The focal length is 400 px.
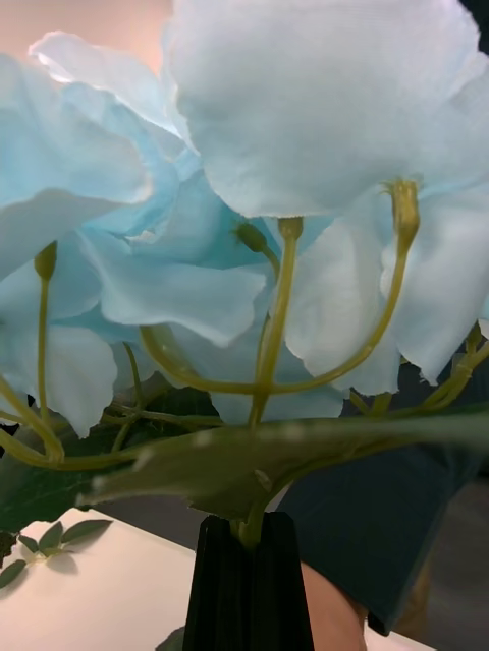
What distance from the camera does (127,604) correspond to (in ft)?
1.64

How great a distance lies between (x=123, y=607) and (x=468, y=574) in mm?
1066

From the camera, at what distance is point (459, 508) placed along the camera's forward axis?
1.32 m

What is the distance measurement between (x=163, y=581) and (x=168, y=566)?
0.82 inches

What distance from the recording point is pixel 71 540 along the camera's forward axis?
59.9cm

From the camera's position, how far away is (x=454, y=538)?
4.017ft

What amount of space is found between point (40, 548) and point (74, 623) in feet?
0.46

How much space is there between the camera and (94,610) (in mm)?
499

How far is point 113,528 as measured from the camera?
0.61m

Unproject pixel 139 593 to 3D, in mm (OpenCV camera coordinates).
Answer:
(-129, 344, 509)

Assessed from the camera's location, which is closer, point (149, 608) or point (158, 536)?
point (149, 608)

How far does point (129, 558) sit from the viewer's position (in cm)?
55.8

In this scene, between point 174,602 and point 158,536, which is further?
point 158,536

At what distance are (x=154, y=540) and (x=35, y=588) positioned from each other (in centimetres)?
16.6

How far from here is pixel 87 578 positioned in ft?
1.78

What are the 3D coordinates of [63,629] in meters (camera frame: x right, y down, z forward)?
(-0.215, 0.370, 0.484)
